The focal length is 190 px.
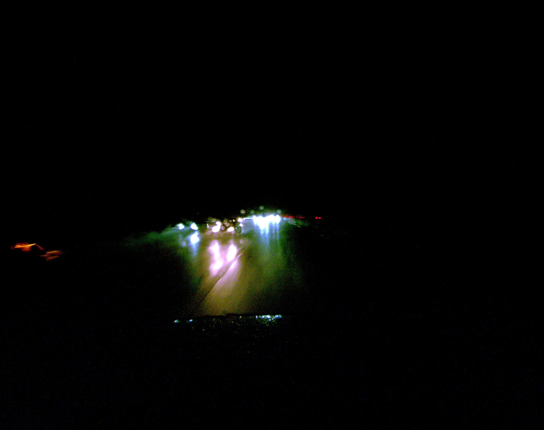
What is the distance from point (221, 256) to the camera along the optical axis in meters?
8.18

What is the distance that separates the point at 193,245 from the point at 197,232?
1038 cm

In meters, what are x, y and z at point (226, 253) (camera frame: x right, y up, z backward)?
(-2.12, -1.66, -8.69)

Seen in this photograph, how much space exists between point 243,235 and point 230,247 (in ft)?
21.0

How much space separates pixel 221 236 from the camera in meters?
14.3

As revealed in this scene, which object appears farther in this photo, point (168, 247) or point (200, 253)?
point (168, 247)

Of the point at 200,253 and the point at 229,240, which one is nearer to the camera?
the point at 200,253

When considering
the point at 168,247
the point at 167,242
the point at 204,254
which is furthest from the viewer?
the point at 167,242

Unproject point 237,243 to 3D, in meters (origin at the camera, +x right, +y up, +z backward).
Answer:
(-2.23, -1.62, -11.97)

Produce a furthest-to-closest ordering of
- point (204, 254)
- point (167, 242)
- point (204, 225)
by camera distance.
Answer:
1. point (204, 225)
2. point (167, 242)
3. point (204, 254)

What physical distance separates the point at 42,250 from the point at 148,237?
13.8 metres

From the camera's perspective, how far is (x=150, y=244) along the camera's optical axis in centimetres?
1258

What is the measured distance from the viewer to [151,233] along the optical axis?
72.2 feet

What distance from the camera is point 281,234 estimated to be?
16.5 metres

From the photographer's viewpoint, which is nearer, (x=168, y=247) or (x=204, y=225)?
(x=168, y=247)

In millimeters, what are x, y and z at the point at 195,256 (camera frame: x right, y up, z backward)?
(-3392, -1708, -8366)

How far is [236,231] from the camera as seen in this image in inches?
589

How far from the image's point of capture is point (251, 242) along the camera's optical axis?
1233cm

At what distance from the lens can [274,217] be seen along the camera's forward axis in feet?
241

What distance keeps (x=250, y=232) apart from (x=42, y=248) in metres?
14.1

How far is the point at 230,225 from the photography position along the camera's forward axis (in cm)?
1447

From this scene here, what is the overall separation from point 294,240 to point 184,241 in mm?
7950

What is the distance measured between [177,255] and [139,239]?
10.3 m
